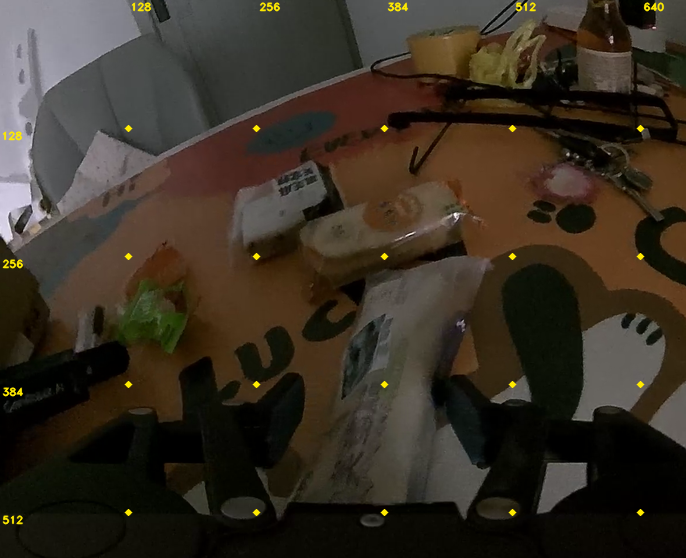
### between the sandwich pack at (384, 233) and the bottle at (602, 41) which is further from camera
The bottle.

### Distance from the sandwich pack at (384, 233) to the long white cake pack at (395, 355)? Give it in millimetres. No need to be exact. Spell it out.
Ninety-nine millimetres.

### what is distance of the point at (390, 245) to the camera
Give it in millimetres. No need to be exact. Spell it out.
Two hundred sixteen millimetres.

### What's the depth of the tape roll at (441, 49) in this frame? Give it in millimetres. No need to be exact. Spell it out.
Three hundred eighty-eight millimetres.

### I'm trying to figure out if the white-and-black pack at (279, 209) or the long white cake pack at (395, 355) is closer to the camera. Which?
The long white cake pack.

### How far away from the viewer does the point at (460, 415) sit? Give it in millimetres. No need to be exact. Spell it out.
One hundred ten millimetres.

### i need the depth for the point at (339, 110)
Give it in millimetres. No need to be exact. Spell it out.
Four hundred twenty-nine millimetres.

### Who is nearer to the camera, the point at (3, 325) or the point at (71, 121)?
The point at (3, 325).

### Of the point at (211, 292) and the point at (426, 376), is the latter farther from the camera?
No.

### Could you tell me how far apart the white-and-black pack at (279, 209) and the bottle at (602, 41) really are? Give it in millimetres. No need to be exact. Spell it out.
Two hundred ninety-four millimetres.

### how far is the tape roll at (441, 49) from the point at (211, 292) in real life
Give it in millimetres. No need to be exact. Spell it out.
Three hundred twenty-five millimetres.

